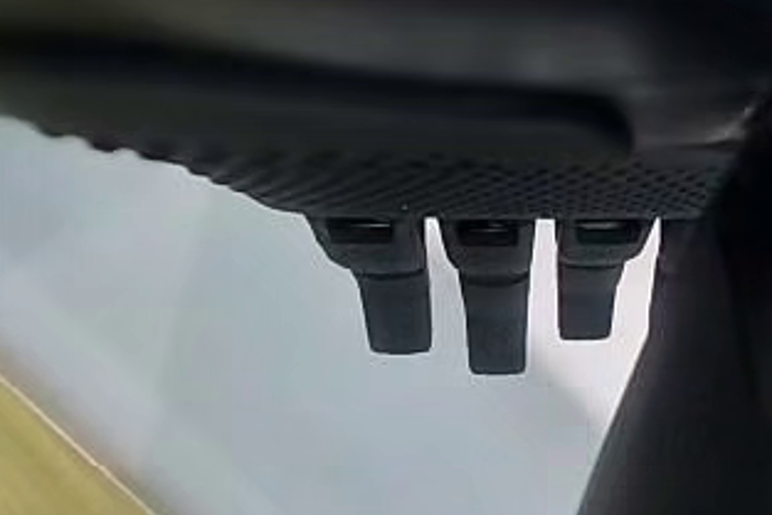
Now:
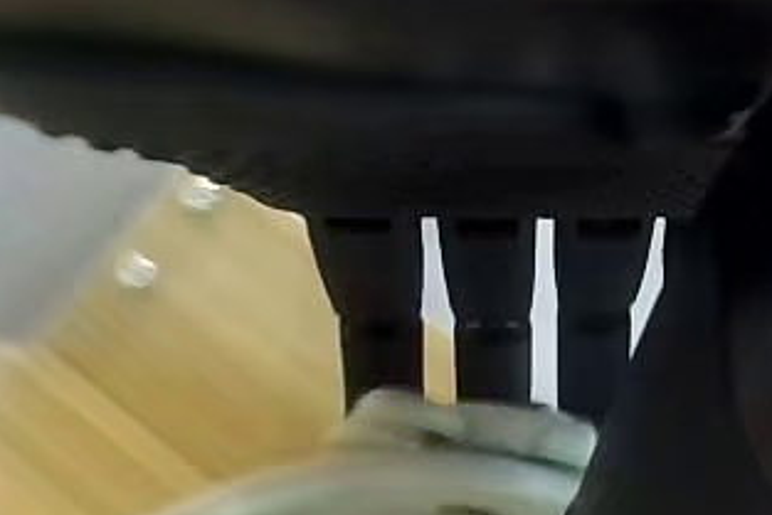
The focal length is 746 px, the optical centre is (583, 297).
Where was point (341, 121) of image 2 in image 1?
on the gripper
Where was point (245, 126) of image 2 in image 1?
on the gripper
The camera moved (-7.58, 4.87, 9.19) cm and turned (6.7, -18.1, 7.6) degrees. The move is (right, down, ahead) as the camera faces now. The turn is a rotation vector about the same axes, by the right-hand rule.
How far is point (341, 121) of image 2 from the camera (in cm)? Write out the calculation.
Same point in image 1: it moves with the camera, so can't triangulate
Estimated depth ~ 6.3 cm
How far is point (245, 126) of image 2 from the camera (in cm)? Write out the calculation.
Same point in image 1: it moves with the camera, so can't triangulate
Estimated depth ~ 6.4 cm
